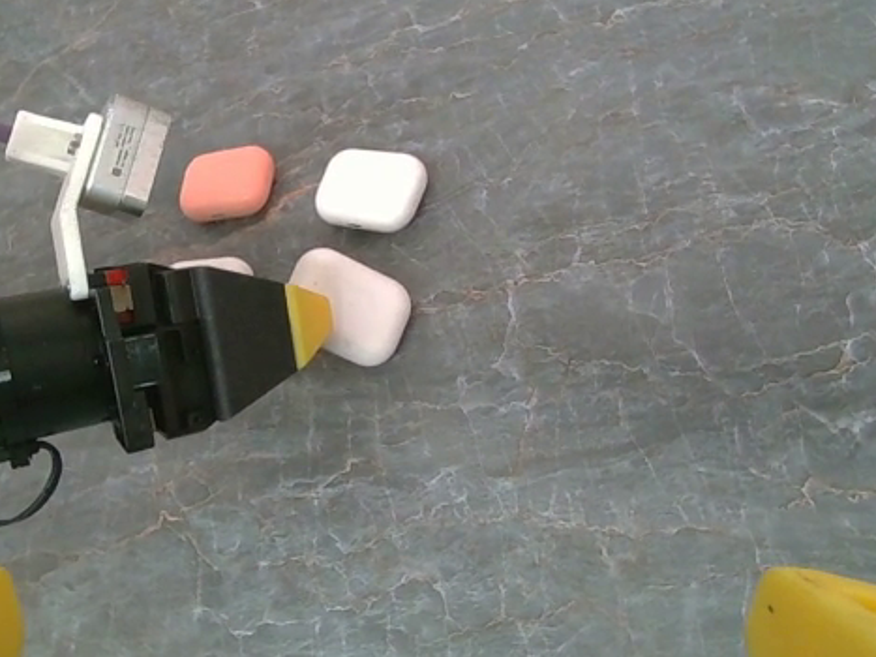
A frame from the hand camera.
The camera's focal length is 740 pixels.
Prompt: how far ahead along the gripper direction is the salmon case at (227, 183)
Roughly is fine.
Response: About 354 mm.

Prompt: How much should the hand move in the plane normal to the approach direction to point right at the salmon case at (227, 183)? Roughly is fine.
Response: Left by 90 mm, down by 41 mm.

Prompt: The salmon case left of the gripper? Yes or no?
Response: Yes.

